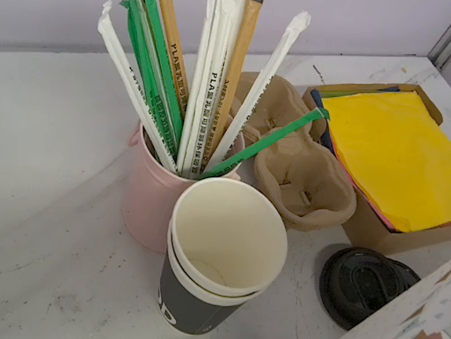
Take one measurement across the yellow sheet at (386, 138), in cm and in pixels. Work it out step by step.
True size ≈ 19.1 cm
Endpoints: (353, 94), (448, 222)
Size in pixels = √((448 − 353)² + (222 − 94)²) = 159 px
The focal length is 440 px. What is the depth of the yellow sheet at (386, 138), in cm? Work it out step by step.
Depth = focal length × true size / size in pixels = 440 × 19.1 / 159 = 52.9 cm
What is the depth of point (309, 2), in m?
0.68
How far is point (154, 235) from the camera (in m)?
0.42
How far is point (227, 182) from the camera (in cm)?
34.5
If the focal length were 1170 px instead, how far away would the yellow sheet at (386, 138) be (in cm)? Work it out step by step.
Depth = focal length × true size / size in pixels = 1170 × 19.1 / 159 = 140.5 cm
